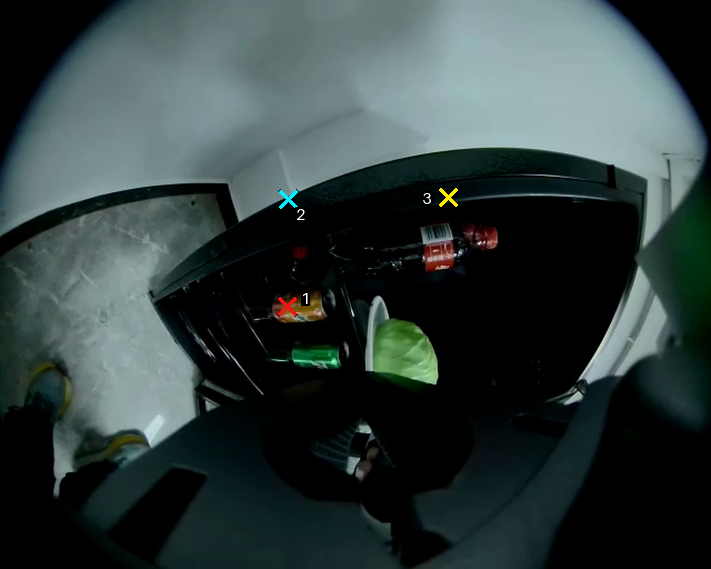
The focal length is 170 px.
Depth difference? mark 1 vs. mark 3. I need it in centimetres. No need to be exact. 20 cm
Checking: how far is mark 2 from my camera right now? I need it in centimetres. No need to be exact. 11 cm
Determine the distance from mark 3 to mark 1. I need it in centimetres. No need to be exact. 28 cm
